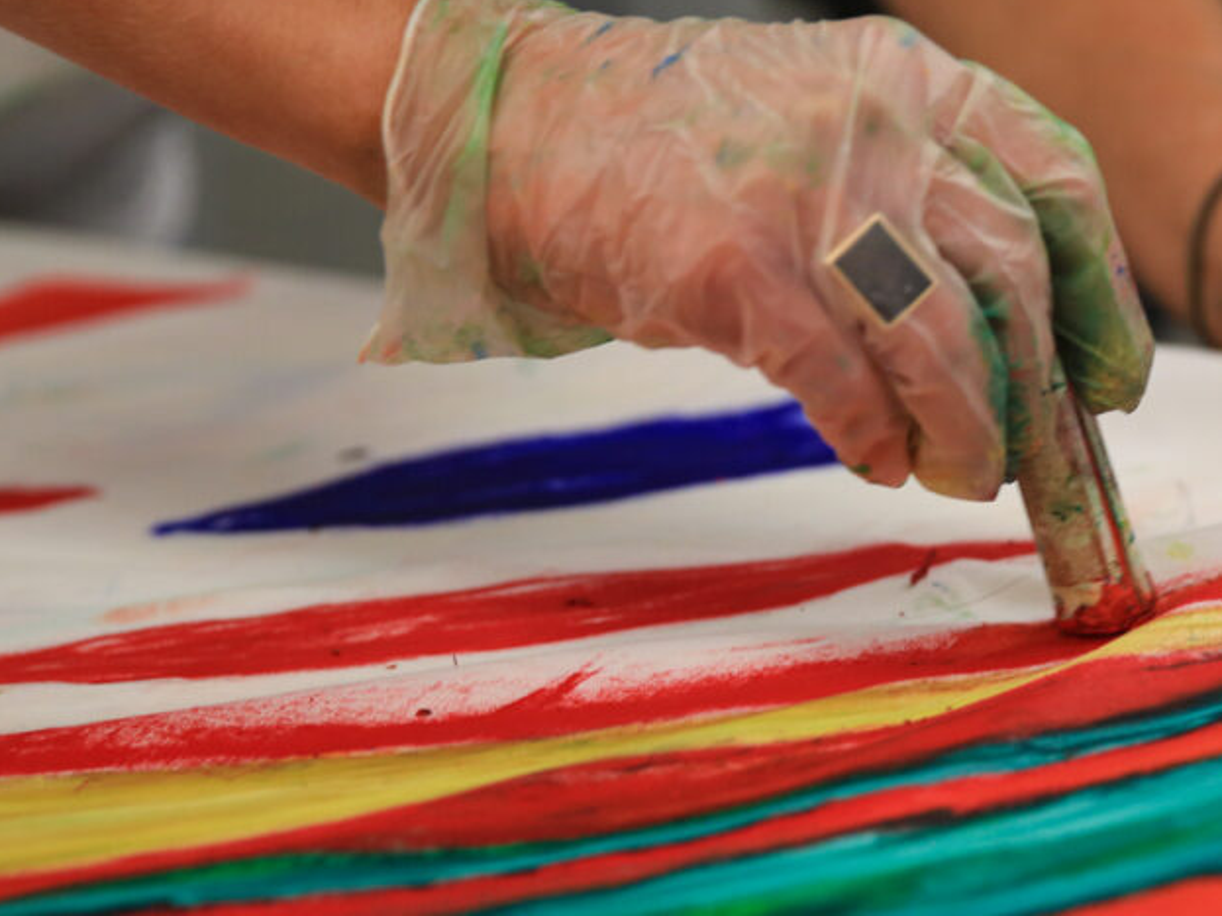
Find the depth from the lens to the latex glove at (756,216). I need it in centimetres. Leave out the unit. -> 52.0
